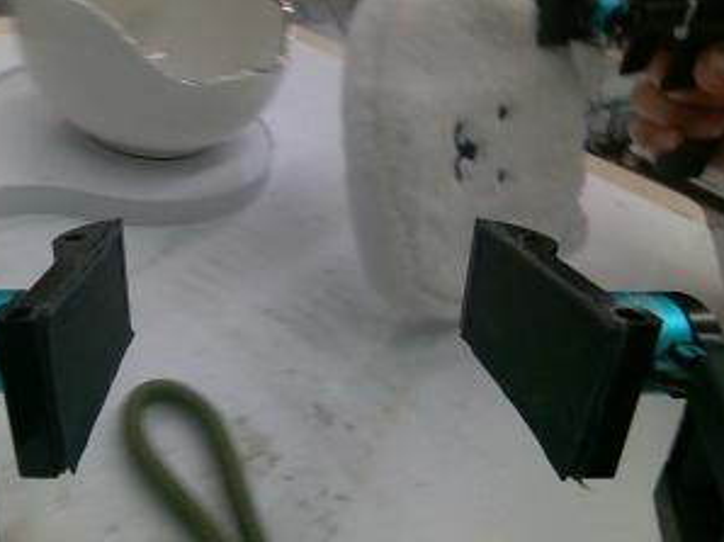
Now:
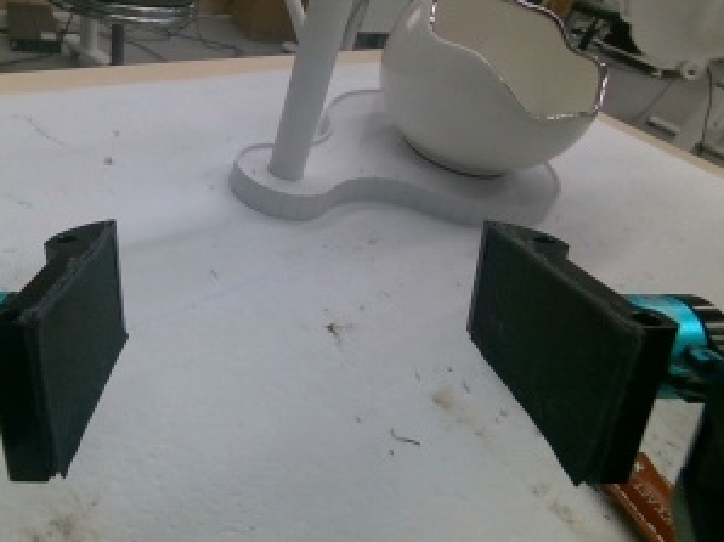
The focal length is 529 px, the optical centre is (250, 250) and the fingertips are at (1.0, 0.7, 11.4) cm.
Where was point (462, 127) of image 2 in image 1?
[114, 103]
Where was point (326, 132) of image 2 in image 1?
out of view
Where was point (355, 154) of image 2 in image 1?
out of view
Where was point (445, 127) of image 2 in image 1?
[101, 108]
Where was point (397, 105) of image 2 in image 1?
[47, 85]
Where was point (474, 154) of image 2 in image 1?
[150, 135]
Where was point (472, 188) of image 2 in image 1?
[160, 175]
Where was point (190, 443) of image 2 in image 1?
out of view
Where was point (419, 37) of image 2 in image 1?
out of view
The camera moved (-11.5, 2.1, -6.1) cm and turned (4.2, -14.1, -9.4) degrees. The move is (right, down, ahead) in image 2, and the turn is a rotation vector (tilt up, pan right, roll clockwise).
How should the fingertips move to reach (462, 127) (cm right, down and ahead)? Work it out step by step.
Same point in image 1: (114, 103)
Lens distortion: small
Corrected for the turn = (114, 103) rotated by (-4.2, 14.1, 9.4) degrees = (269, 138)
Disparity in x = 269 - 462 = -193 px
Pixels from centre = 269 - 250 = 19 px
Depth = (focal length * move right - pixels from centre * move ahead) / disparity = (529 * (-11.5) - 19 * (-6.1)) / (-193) = (-6083.5 - (-115.9)) / (-193) = -5967.6 / (-193) = 30.9 cm
Right of the camera = (x - centre x) * depth / focal length = (462 - 250) * 30.9 / 529 = 12.4 cm
Down from the camera = (y - centre y) * depth / focal length = (127 - 250) * 30.9 / 529 = -7.2 cm
Offset = (right, down, depth) - fingertips = (12.4, -7.2, 30.9) - (1.0, 0.7, 11.4) = (11.4, -7.9, 19.5) cm
Would the fingertips close on that exact spot? no
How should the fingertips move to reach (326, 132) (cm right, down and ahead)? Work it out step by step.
Same point in image 1: out of view, so can't triangulate
Depth by eye: about 34.8 cm
Right of the camera = (x - centre x) * depth / focal length = (326 - 250) * 34.8 / 529 = 5.0 cm
Down from the camera = (y - centre y) * depth / focal length = (132 - 250) * 34.8 / 529 = -7.8 cm
Offset = (right, down, depth) - fingertips = (5.0, -7.8, 34.8) - (1.0, 0.7, 11.4) = (4.0, -8.5, 23.4) cm
Would the fingertips close on that exact spot? no
